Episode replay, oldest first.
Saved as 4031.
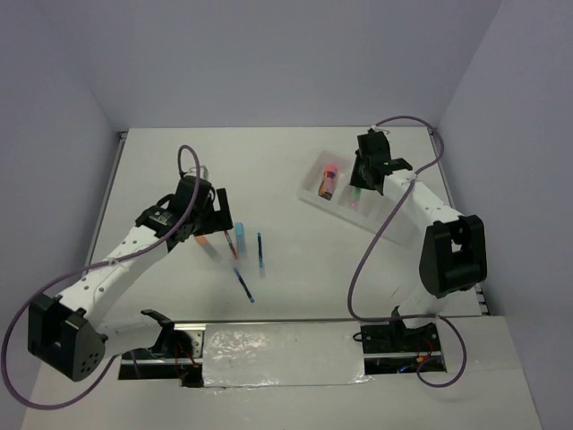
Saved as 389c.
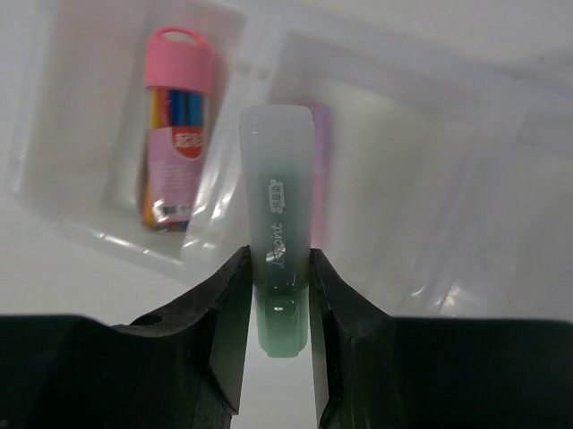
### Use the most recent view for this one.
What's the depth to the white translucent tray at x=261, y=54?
Approximately 7.0 in

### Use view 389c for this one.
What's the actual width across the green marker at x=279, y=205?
Approximately 0.9 in

